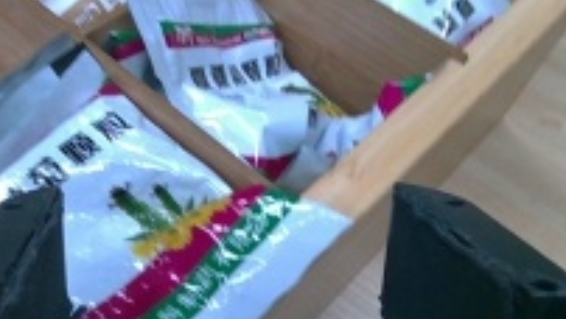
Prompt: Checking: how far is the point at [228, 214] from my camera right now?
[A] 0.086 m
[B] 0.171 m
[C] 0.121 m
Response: C

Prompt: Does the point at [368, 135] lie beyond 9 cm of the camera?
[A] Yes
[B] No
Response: A

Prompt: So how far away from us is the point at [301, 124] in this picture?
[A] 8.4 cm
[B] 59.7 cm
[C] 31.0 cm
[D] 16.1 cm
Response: D

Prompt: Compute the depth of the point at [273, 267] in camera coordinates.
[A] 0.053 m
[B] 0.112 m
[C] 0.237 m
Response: B

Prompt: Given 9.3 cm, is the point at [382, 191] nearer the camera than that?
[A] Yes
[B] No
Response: B

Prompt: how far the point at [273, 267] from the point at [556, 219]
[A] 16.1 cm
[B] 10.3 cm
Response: A

